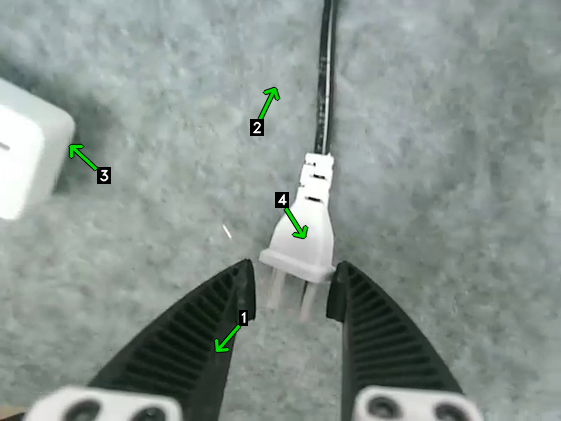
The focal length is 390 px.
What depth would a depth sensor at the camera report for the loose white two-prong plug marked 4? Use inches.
Approximately 5.1 inches
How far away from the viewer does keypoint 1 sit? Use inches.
Approximately 3.8 inches
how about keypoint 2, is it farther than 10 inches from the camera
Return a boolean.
False
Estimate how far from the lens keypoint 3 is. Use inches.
Approximately 4.7 inches
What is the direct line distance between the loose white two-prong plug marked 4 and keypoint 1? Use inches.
Approximately 1.9 inches
